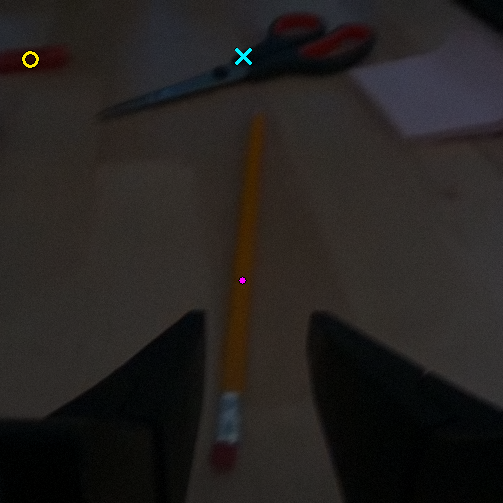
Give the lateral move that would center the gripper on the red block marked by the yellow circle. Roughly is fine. Left 0.13 m
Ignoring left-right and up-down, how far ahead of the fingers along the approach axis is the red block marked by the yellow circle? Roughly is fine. 0.22 m
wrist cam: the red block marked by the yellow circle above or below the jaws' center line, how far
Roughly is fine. Up 0.08 m
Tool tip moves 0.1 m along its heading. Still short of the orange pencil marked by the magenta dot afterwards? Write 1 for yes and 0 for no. 0
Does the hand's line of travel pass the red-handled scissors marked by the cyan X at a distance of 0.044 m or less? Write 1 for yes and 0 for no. 0
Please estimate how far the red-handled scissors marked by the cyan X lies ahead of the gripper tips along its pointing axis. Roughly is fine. 0.21 m
